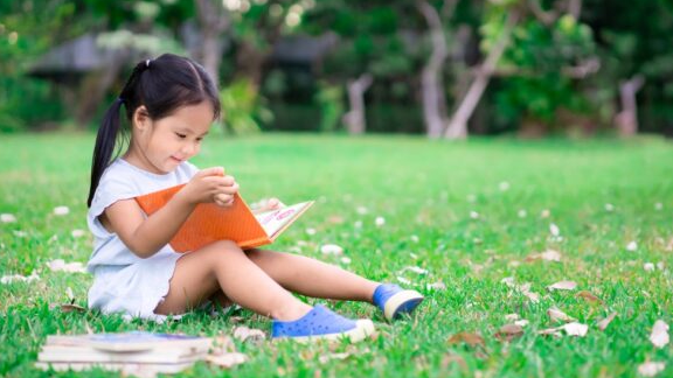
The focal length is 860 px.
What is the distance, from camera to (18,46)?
1760 centimetres

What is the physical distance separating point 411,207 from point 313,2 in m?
15.5

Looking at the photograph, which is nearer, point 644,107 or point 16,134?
point 16,134

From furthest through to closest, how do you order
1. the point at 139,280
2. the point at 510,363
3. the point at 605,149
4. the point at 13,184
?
the point at 605,149 → the point at 13,184 → the point at 139,280 → the point at 510,363

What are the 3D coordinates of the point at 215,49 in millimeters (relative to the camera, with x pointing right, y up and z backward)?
(-2525, 2915, -17905)

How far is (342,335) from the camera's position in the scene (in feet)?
8.63

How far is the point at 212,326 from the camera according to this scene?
9.38ft

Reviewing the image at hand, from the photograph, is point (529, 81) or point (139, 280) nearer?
point (139, 280)

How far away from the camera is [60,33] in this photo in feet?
71.2

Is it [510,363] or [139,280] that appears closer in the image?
[510,363]

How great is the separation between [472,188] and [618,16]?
14.9m

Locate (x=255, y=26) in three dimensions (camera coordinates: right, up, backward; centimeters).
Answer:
(-207, 414, -2183)

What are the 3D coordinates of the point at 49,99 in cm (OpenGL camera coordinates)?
(-776, 242, -2315)

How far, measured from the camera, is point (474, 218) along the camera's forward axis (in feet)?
19.8

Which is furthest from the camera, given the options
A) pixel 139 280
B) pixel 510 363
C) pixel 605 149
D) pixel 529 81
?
pixel 529 81

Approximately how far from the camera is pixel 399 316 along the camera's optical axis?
2933 millimetres

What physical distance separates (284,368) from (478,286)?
151 cm

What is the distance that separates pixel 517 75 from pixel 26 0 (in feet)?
37.7

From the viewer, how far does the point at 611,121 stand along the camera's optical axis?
2022 centimetres

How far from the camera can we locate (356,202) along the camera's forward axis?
22.8 ft

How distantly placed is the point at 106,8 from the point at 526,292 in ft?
56.6

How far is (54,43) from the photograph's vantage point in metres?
21.9

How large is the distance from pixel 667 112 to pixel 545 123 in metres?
4.93
